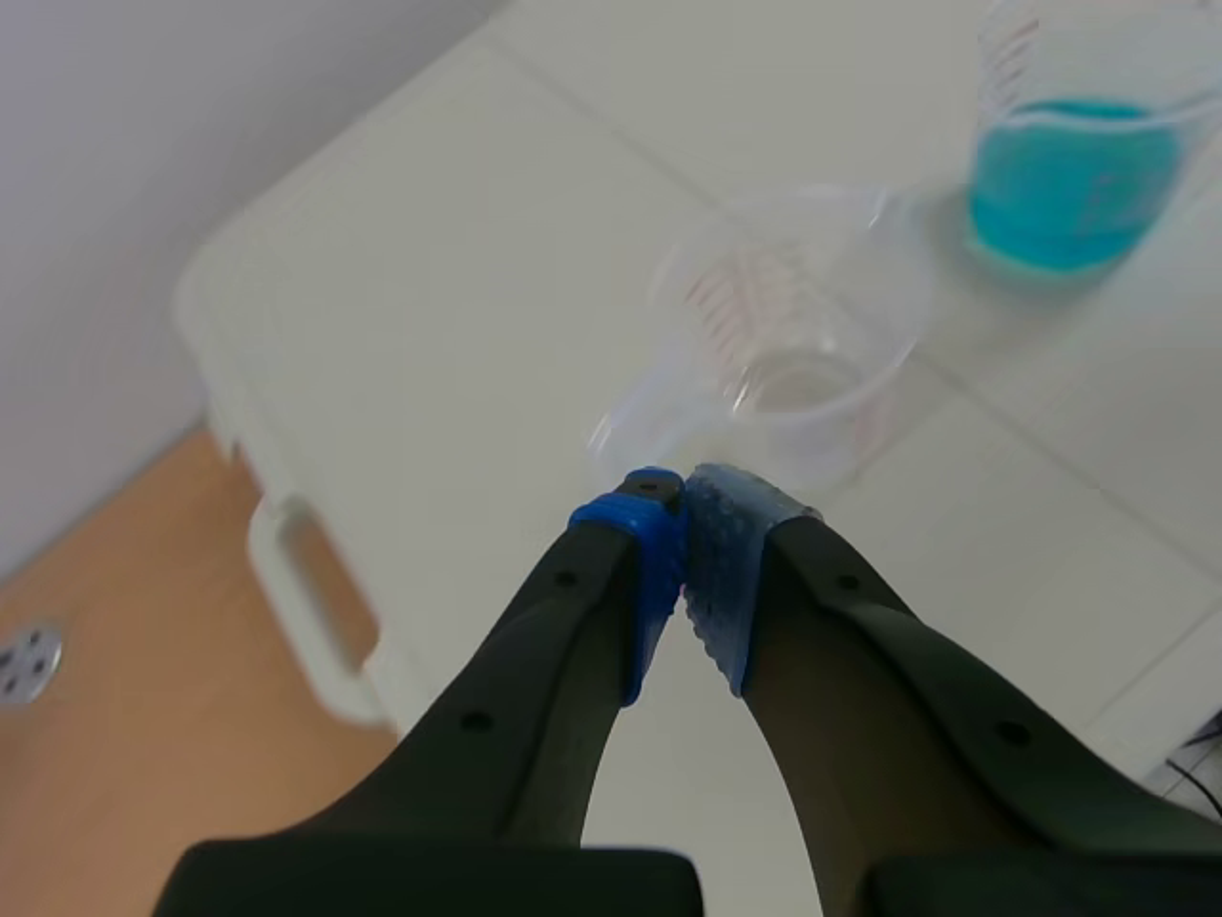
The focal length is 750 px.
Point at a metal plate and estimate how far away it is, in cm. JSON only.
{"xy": [31, 658], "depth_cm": 66.9}
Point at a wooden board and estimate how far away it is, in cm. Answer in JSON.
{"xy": [180, 730], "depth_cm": 60.2}
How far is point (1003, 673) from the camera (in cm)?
26.0
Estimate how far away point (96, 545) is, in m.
0.707
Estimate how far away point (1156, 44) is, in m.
0.292
